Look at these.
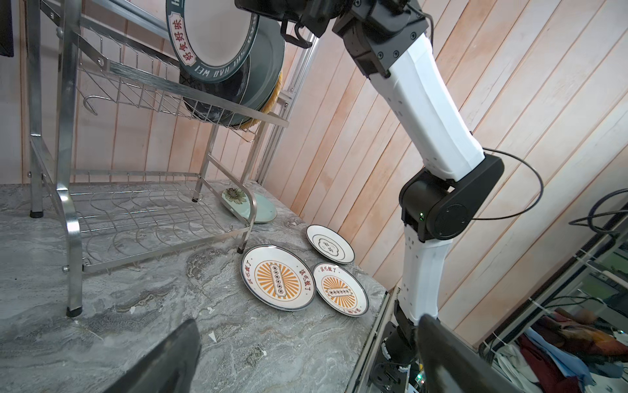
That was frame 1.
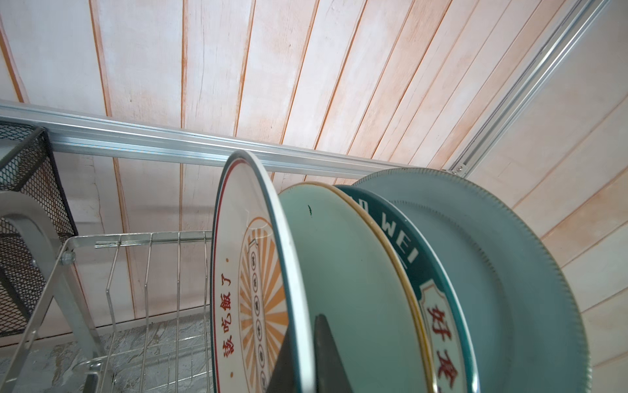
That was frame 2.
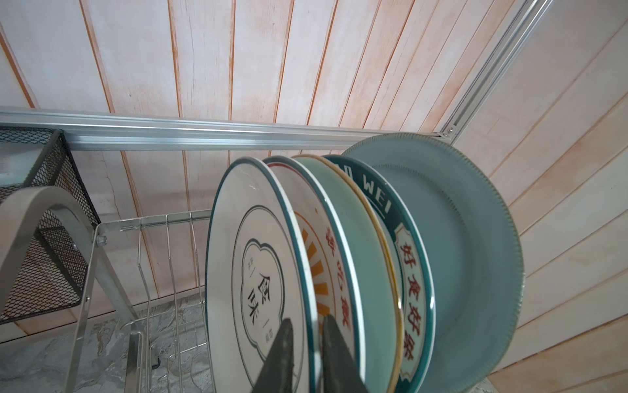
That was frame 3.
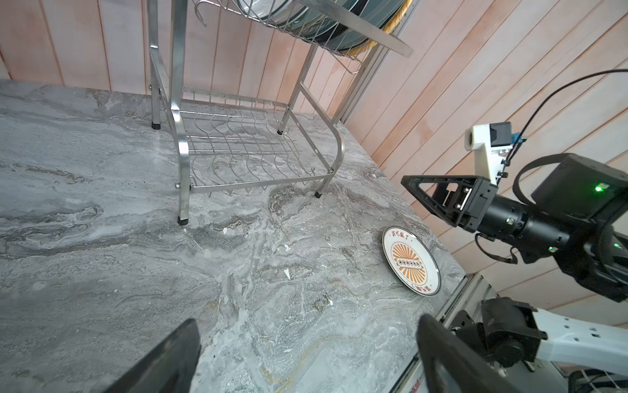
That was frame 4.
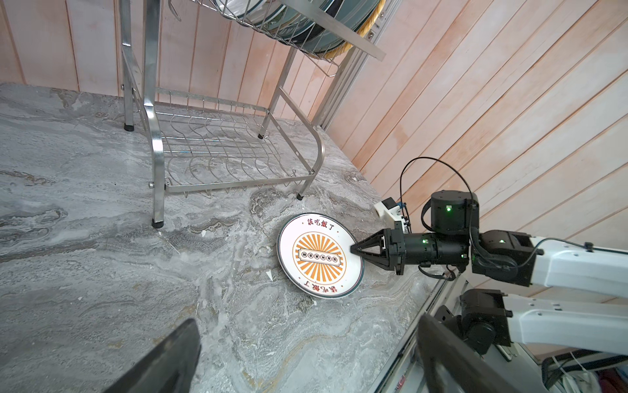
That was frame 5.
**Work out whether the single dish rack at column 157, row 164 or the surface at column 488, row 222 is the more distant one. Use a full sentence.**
Of the single dish rack at column 157, row 164 and the surface at column 488, row 222, the one with the larger depth is the surface at column 488, row 222.

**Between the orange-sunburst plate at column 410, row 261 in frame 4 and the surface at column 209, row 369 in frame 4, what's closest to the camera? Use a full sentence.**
Comparing the orange-sunburst plate at column 410, row 261 in frame 4 with the surface at column 209, row 369 in frame 4, the nearer to the camera is the surface at column 209, row 369 in frame 4.

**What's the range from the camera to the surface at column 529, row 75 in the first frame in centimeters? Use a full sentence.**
The surface at column 529, row 75 in the first frame appears at a camera distance of 60.5 centimetres.

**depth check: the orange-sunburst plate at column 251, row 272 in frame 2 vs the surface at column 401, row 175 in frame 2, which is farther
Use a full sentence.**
Given the orange-sunburst plate at column 251, row 272 in frame 2 and the surface at column 401, row 175 in frame 2, the farther one from the lens is the surface at column 401, row 175 in frame 2.

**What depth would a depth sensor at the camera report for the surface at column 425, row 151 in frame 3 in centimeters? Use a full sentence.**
In camera coordinates, the surface at column 425, row 151 in frame 3 has a depth of 18.9 centimetres.

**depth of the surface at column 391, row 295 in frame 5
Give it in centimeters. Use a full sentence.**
Along the camera's viewing axis, the surface at column 391, row 295 in frame 5 is 50.1 centimetres out.

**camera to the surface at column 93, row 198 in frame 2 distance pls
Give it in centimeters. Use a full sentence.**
The z-distance from the camera to the surface at column 93, row 198 in frame 2 is 29.8 centimetres.

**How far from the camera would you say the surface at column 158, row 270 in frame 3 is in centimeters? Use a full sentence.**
The z-distance from the camera to the surface at column 158, row 270 in frame 3 is 46.0 centimetres.

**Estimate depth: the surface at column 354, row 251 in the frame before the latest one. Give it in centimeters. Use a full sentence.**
The distance from the camera to the surface at column 354, row 251 in the frame before the latest one is 50.3 centimetres.

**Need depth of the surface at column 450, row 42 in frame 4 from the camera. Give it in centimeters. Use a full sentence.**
The range from the camera to the surface at column 450, row 42 in frame 4 is 67.0 centimetres.

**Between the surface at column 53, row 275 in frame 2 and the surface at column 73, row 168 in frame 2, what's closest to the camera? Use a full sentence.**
Comparing how far the surface at column 53, row 275 in frame 2 and the surface at column 73, row 168 in frame 2 are from the camera, the nearer is the surface at column 53, row 275 in frame 2.

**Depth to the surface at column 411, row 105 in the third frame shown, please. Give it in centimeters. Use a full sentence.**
The camera is separated from the surface at column 411, row 105 in the third frame shown by 50.0 centimetres.

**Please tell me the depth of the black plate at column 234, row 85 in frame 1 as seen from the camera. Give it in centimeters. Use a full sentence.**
The black plate at column 234, row 85 in frame 1 lies at roughly 38.3 centimetres from the camera.

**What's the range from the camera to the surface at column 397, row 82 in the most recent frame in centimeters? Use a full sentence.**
The image puts the surface at column 397, row 82 in the most recent frame at a depth of 77.7 centimetres.

